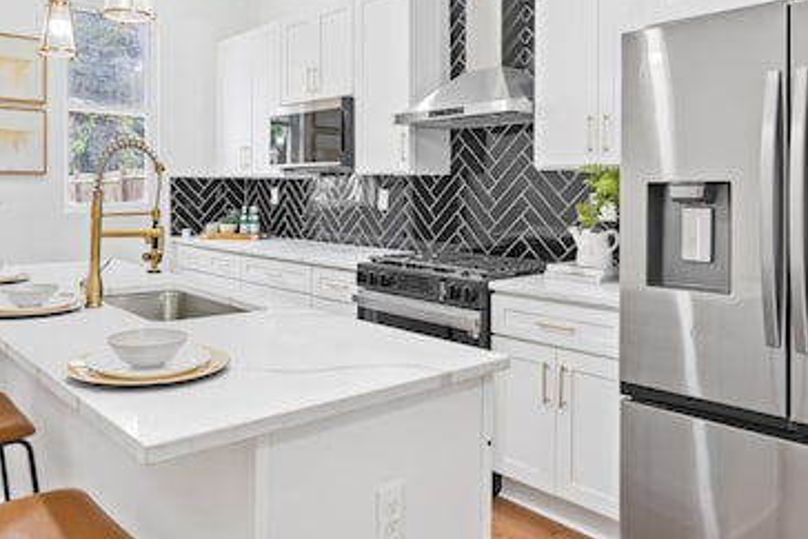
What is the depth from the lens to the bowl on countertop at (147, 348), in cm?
144.1
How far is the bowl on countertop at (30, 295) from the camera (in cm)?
224.2
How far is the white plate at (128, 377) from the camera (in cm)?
139.9
